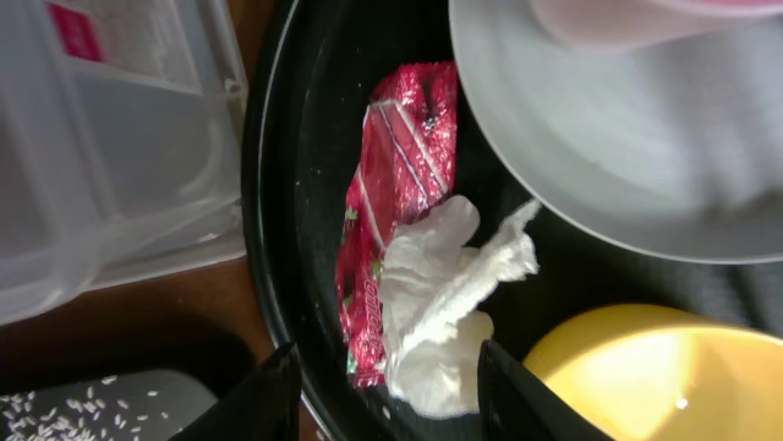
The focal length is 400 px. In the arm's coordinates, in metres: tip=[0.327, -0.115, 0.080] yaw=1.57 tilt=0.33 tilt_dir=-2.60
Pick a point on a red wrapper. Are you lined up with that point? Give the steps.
Red wrapper: at (404, 178)
Going straight down, the gripper lands at: (415, 286)
Error right in the picture ≈ -0.007 m
Error up in the picture ≈ 0.039 m
Picture right, in the arm's axes = (cos(yaw), sin(yaw)) = (cos(1.57), sin(1.57)) = (0.001, 1.000)
Picture up, in the arm's axes = (-sin(yaw), cos(yaw)) = (-1.000, 0.001)
Move = error right × picture right + error up × picture up = -0.007 × (0.001, 1.000) + 0.039 × (-1.000, 0.001) = (-0.039, -0.007) m
Goal = tip + move = (0.327, -0.115) + (-0.039, -0.007) = (0.288, -0.122) m
Length of the move = √((-0.039)² + (-0.007)²) = 0.040 m
Lined up (within 0.02 m)? 0.040 ≥ 0.02, so no
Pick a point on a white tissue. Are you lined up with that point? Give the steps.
White tissue: at (442, 276)
Going straight down, the gripper lands at: (415, 286)
Error right in the picture ≈ 0.010 m
Error up in the picture ≈ 0.003 m
Picture right, in the arm's axes = (cos(yaw), sin(yaw)) = (cos(1.57), sin(1.57)) = (0.001, 1.000)
Picture up, in the arm's axes = (-sin(yaw), cos(yaw)) = (-1.000, 0.001)
Move = error right × picture right + error up × picture up = 0.010 × (0.001, 1.000) + 0.003 × (-1.000, 0.001) = (-0.003, 0.010) m
Goal = tip + move = (0.327, -0.115) + (-0.003, 0.010) = (0.324, -0.105) m
Length of the move = √((-0.003)² + 0.010²) = 0.010 m
Lined up (within 0.02 m)? 0.010 < 0.02, so yes
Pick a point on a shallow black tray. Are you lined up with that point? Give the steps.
Shallow black tray: at (338, 43)
Going straight down, the gripper lands at: (415, 286)
Error right in the picture ≈ -0.037 m
Error up in the picture ≈ 0.093 m
Picture right, in the arm's axes = (cos(yaw), sin(yaw)) = (cos(1.57), sin(1.57)) = (0.001, 1.000)
Picture up, in the arm's axes = (-sin(yaw), cos(yaw)) = (-1.000, 0.001)
Move = error right × picture right + error up × picture up = -0.037 × (0.001, 1.000) + 0.093 × (-1.000, 0.001) = (-0.093, -0.037) m
Goal = tip + move = (0.327, -0.115) + (-0.093, -0.037) = (0.234, -0.152) m
Length of the move = √((-0.093)² + (-0.037)²) = 0.100 m
Lined up (within 0.02 m)? 0.100 ≥ 0.02, so no
